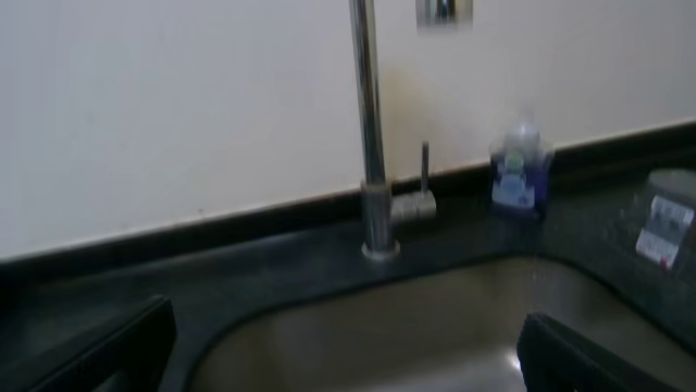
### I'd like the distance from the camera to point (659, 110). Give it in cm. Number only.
54.9

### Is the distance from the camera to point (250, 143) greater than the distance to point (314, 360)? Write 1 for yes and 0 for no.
1

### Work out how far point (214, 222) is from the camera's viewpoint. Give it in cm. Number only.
46.7

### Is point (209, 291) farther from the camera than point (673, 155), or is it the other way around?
point (673, 155)

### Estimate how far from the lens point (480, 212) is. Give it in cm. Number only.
47.8

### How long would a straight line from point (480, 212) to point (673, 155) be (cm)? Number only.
36.0

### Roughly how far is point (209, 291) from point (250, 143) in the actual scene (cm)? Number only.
18.4

